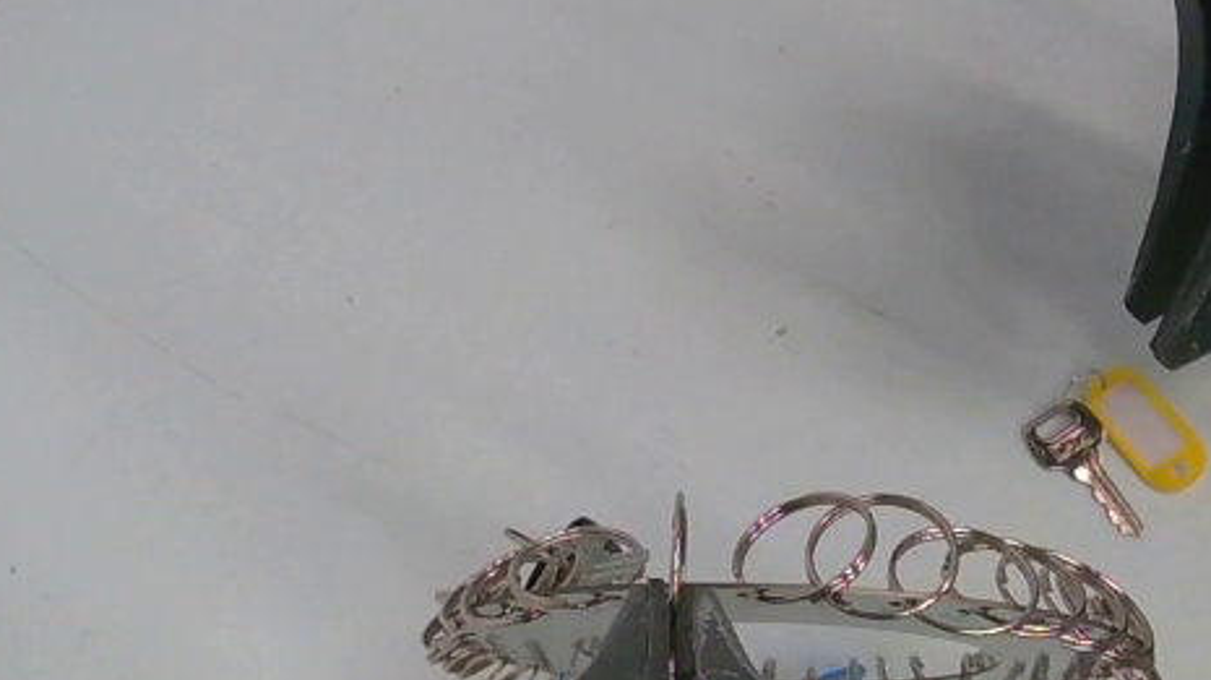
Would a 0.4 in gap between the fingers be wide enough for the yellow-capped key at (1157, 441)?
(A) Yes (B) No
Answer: B
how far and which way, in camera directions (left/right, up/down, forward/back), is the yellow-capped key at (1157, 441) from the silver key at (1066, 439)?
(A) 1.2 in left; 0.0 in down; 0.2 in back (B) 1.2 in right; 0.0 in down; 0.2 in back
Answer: B
